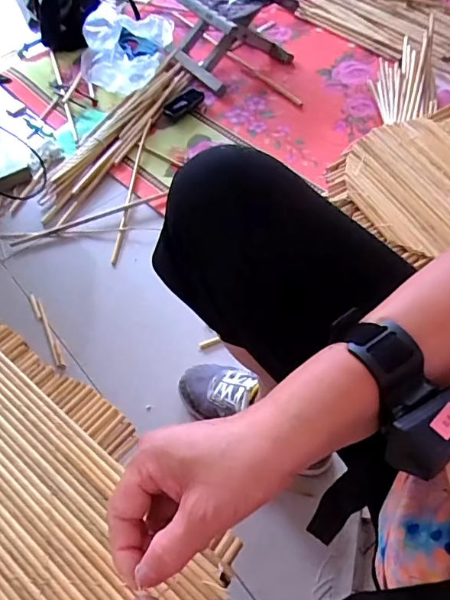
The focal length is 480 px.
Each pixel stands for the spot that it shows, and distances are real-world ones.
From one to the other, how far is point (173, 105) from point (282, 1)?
0.327m

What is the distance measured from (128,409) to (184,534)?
53.7 centimetres

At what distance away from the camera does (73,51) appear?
3.940ft

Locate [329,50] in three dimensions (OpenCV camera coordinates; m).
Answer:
(0.269, -0.642, 1.269)

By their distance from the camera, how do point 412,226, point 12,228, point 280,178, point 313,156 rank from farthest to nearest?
point 313,156
point 12,228
point 412,226
point 280,178

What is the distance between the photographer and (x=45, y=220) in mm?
967

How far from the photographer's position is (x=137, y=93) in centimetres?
112.9

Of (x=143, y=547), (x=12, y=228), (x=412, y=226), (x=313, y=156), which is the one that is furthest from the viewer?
(x=313, y=156)

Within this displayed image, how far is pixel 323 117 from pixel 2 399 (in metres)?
0.959

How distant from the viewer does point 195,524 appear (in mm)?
242

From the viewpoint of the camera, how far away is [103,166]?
1.039 meters

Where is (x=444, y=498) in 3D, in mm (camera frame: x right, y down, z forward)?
(150, 136, 326)

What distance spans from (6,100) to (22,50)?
20.1cm

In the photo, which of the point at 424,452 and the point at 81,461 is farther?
the point at 81,461

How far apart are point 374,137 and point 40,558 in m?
0.866

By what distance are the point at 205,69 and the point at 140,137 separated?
25.7 centimetres

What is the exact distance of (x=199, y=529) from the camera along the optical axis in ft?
0.796

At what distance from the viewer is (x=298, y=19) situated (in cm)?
131.3

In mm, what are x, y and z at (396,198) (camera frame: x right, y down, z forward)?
(296, -175, 842)

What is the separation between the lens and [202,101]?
3.774ft

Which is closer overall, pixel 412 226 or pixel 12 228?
pixel 412 226

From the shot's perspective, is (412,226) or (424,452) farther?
(412,226)

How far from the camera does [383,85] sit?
3.571ft
